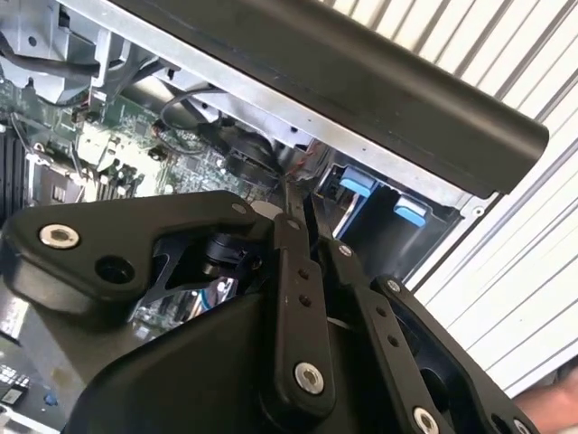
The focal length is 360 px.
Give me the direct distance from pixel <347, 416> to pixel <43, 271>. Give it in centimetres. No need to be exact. 6
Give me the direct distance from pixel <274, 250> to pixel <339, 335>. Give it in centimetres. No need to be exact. 3
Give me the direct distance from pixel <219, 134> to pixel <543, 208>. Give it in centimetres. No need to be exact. 30
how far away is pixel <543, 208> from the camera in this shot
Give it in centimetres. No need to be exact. 32
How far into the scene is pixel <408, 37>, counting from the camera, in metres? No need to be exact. 0.28
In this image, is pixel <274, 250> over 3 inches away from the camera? Yes.
